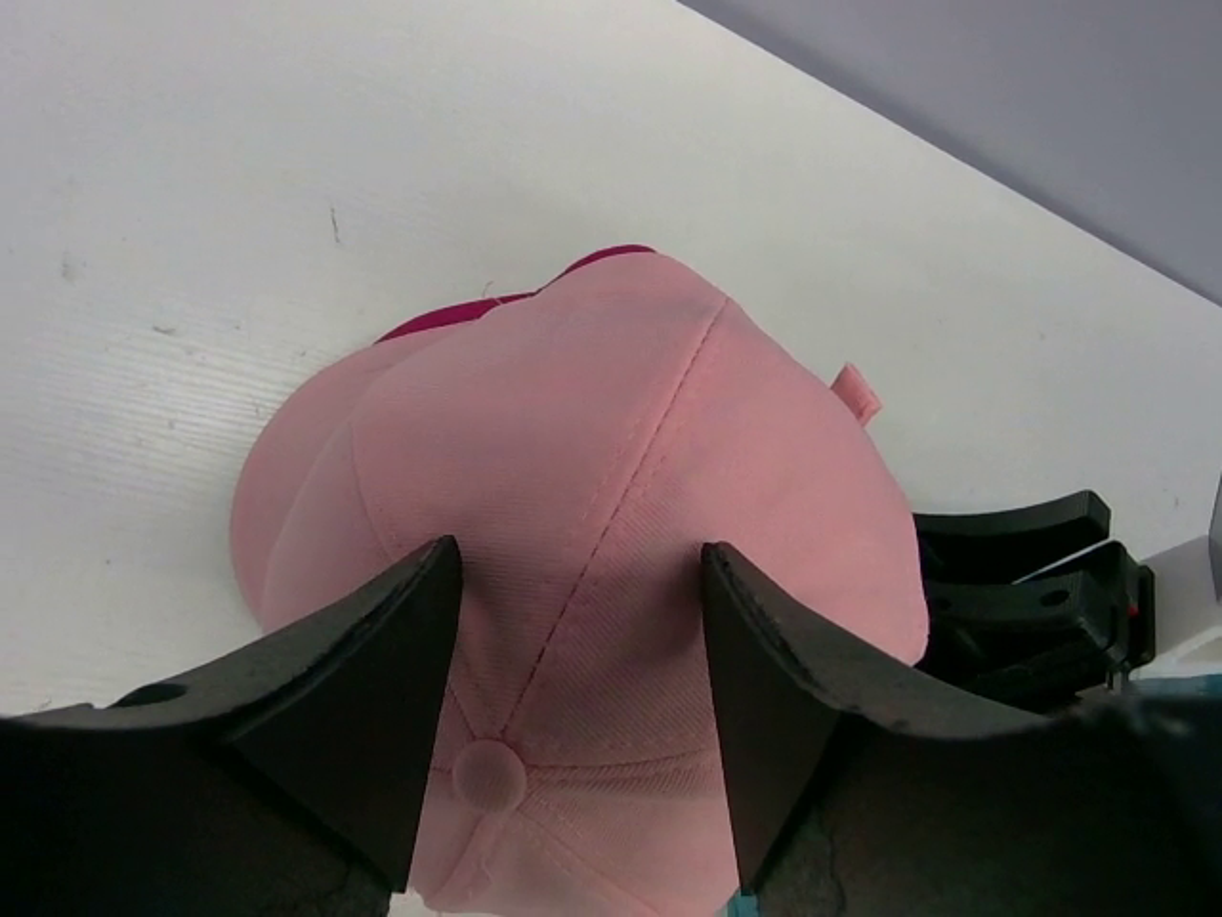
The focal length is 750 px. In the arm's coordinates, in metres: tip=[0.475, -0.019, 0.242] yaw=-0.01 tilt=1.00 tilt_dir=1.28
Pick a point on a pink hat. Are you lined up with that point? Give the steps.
Pink hat: pixel (592, 430)
Spot straight below the gripper: (581, 553)
Gap right in the picture ≈ 0.001 m
Gap up in the picture ≈ 0.024 m
Picture right, in the arm's axes = (cos(yaw), sin(yaw)) = (cos(-0.01), sin(-0.01)) = (1.000, -0.010)
Picture up, in the arm's axes = (-sin(yaw), cos(yaw)) = (0.010, 1.000)
Move = gap right × picture right + gap up × picture up = 0.001 × (1.000, -0.010) + 0.024 × (0.010, 1.000) = (0.001, 0.024) m
Goal = tip + move = (0.475, -0.019) + (0.001, 0.024) = (0.476, 0.005) m
Length of the move = √(0.001² + 0.024²) = 0.024 m
Lined up (within 0.02 m)? 0.024 ≥ 0.02, so no
